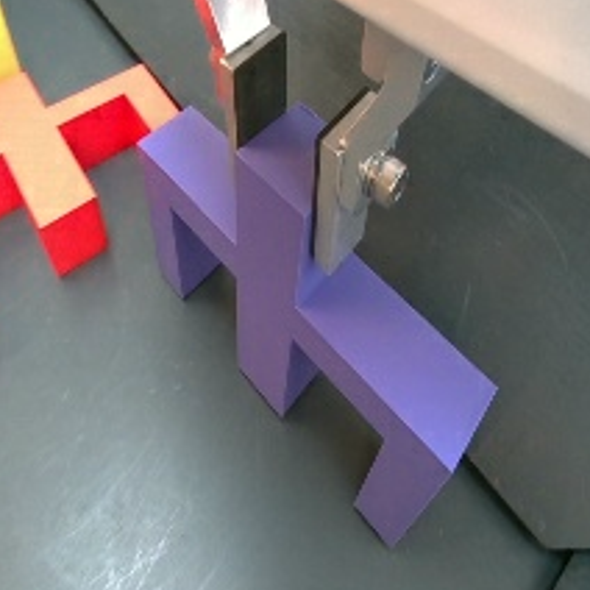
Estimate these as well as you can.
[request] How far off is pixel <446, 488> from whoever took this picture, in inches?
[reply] I'd estimate 8.0 in.
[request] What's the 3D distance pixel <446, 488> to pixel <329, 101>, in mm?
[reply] They're about 158 mm apart.
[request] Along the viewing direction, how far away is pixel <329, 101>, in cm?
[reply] Roughly 23.6 cm.
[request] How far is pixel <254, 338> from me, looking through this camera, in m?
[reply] It's 0.190 m away.
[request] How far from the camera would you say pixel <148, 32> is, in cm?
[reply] I'd estimate 30.4 cm.
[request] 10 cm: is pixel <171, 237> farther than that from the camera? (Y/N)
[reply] Y
